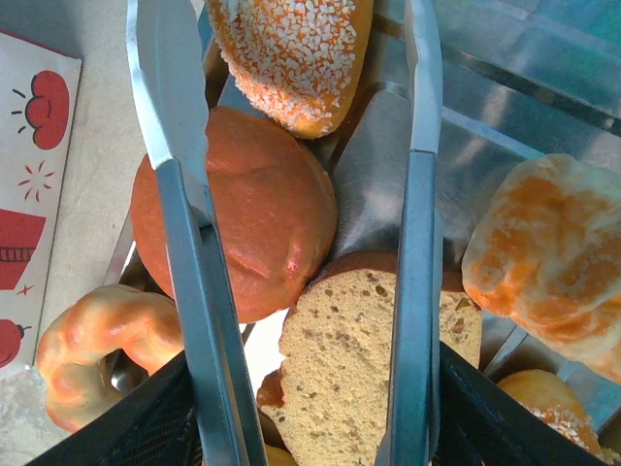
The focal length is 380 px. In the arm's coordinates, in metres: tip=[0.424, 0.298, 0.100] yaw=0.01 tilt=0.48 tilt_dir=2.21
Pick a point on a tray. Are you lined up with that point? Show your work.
Tray: pixel (505, 58)
Spot straight below the gripper: (362, 296)
Gap right in the image ≈ 0.053 m
Gap up in the image ≈ 0.094 m
Image right, in the arm's axes = (cos(yaw), sin(yaw)) = (cos(0.01), sin(0.01)) = (1.000, 0.010)
Image up, in the arm's axes = (-sin(yaw), cos(yaw)) = (-0.010, 1.000)
Move = gap right × image right + gap up × image up = 0.053 × (1.000, 0.010) + 0.094 × (-0.010, 1.000) = (0.052, 0.095) m
New position = tip + move = (0.424, 0.298) + (0.052, 0.095) = (0.476, 0.393) m
Length of the move = √(0.052² + 0.095²) = 0.108 m
Lined up (within 0.02 m)? 0.108 ≥ 0.02, so no
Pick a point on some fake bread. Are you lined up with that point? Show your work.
Fake bread: pixel (244, 215)
Spot straight below the gripper: (362, 296)
Gap right in the image ≈ -0.042 m
Gap up in the image ≈ 0.034 m
Image right, in the arm's axes = (cos(yaw), sin(yaw)) = (cos(0.01), sin(0.01)) = (1.000, 0.010)
Image up, in the arm's axes = (-sin(yaw), cos(yaw)) = (-0.010, 1.000)
Move = gap right × image right + gap up × image up = -0.042 × (1.000, 0.010) + 0.034 × (-0.010, 1.000) = (-0.042, 0.034) m
New position = tip + move = (0.424, 0.298) + (-0.042, 0.034) = (0.382, 0.332) m
Length of the move = √((-0.042)² + 0.034²) = 0.054 m
Lined up (within 0.02 m)? 0.054 ≥ 0.02, so no
